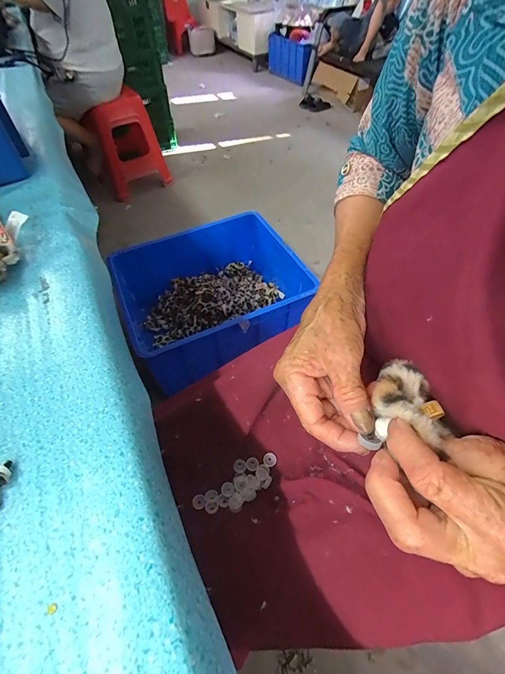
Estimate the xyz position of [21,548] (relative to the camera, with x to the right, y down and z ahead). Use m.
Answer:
(-0.141, 0.129, 0.190)

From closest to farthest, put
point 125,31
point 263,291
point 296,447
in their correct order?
point 296,447 < point 263,291 < point 125,31

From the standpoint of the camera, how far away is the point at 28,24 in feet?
3.557

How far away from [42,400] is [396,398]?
0.870ft

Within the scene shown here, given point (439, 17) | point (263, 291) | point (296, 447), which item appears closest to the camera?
point (439, 17)

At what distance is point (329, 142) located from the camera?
6.819 ft

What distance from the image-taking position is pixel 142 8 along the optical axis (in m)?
1.364

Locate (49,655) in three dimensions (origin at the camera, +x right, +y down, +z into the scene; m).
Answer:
(-0.106, 0.166, 0.162)

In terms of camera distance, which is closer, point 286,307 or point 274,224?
point 286,307

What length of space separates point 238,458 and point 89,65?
5.237 ft

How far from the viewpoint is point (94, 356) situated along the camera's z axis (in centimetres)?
27.2

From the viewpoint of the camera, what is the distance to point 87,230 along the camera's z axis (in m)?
0.416

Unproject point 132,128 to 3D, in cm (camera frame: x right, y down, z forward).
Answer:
(-62.6, -108.4, 161.9)

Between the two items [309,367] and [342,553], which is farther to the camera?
[342,553]

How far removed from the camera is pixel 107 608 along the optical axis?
6.81 inches

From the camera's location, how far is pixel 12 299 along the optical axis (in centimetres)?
31.3

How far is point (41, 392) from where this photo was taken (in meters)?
0.253

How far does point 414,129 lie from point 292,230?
151.8 centimetres

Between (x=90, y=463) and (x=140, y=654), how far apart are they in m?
0.110

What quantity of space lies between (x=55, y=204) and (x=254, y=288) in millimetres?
932

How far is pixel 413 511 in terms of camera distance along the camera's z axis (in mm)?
161

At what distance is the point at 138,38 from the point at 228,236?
1.188m

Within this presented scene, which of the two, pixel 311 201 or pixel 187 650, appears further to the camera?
pixel 311 201
